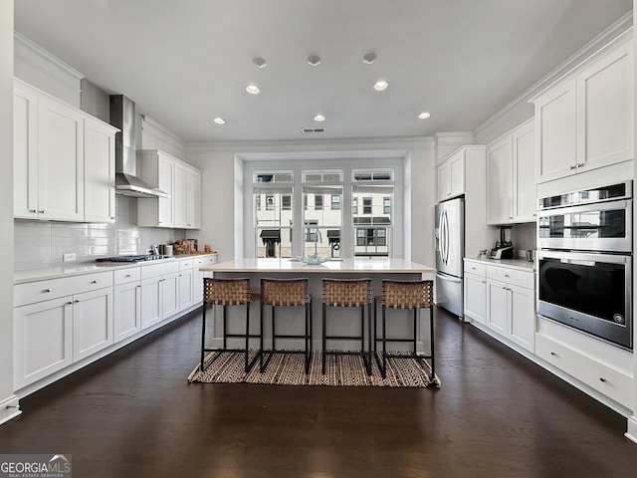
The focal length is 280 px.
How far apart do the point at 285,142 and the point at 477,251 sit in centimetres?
380

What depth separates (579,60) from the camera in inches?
112

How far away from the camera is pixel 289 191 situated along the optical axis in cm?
595

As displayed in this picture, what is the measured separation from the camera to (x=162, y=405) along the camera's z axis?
2070 millimetres

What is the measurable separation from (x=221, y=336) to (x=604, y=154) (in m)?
3.64

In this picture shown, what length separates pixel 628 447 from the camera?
1664 millimetres

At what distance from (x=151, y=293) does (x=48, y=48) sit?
2.70 metres

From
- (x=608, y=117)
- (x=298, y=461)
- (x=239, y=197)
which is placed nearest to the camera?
(x=298, y=461)

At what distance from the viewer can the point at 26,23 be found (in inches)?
94.6

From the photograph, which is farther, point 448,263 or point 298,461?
point 448,263

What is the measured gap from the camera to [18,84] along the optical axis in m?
2.26

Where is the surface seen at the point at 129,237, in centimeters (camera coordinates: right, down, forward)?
(-269, -2, 403)

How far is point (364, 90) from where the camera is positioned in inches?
138

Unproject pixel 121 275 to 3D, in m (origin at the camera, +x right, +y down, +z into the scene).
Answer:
(-2.11, 0.39, 3.04)

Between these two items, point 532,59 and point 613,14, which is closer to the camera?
point 613,14

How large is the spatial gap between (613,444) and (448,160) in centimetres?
392

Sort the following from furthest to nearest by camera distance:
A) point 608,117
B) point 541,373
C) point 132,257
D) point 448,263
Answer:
point 448,263, point 132,257, point 541,373, point 608,117

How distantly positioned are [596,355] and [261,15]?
3697 millimetres

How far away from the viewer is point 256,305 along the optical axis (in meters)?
3.01

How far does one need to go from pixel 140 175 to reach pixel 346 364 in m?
3.85

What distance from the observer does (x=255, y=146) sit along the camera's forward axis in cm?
546

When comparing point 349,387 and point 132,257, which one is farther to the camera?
point 132,257

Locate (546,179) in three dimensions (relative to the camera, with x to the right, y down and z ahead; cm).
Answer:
(205, -53, 254)
